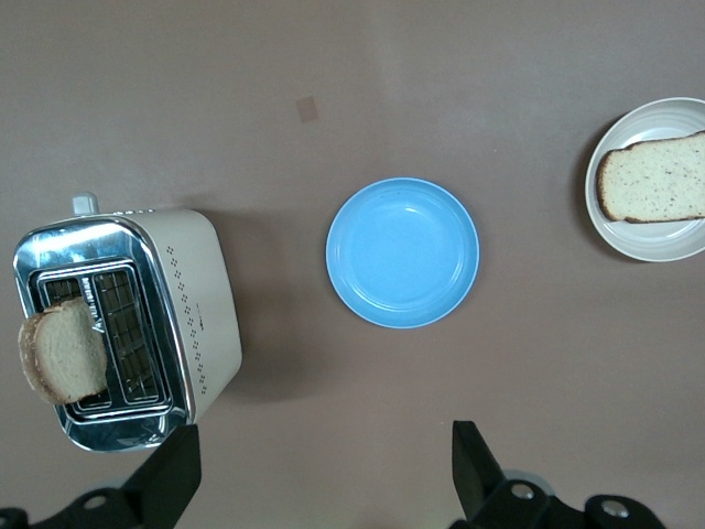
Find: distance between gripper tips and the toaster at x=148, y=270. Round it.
32 cm.
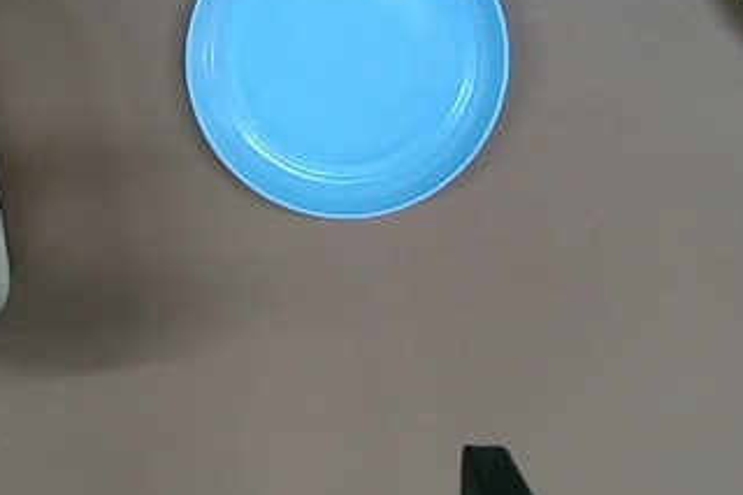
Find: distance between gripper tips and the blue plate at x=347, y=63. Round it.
43 cm.
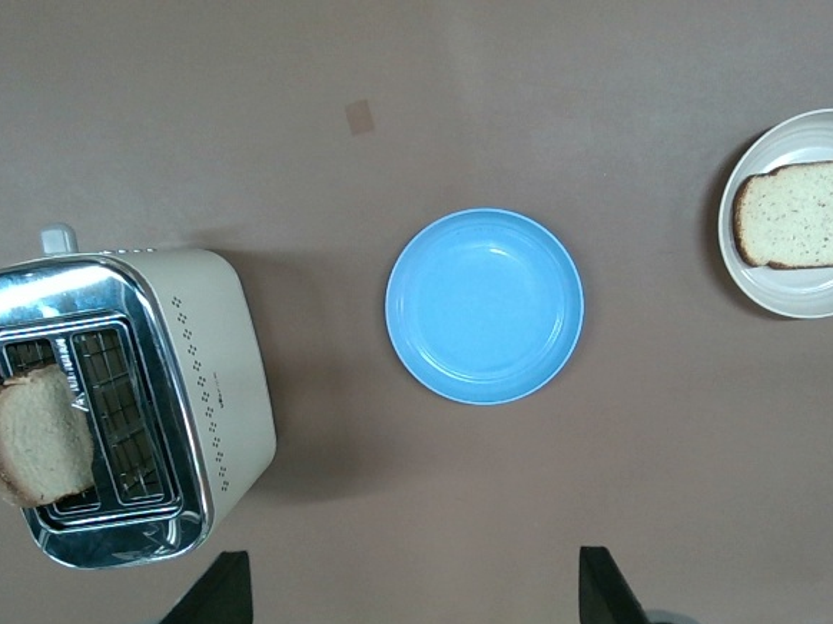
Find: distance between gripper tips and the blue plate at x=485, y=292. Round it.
43 cm.
